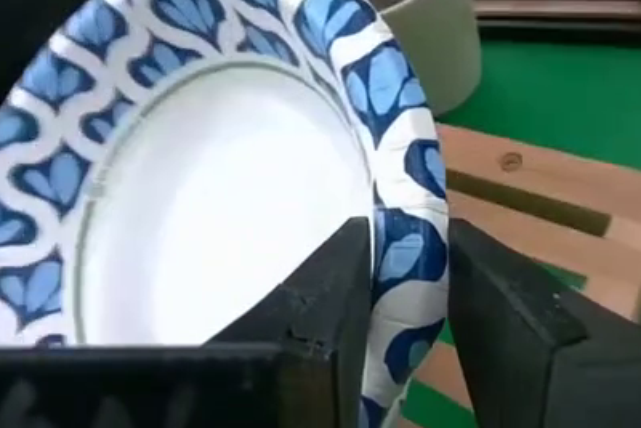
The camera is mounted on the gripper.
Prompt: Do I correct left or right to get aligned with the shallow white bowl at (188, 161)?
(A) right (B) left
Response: B

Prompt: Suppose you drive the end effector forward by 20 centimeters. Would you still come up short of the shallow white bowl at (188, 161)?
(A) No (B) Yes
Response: A

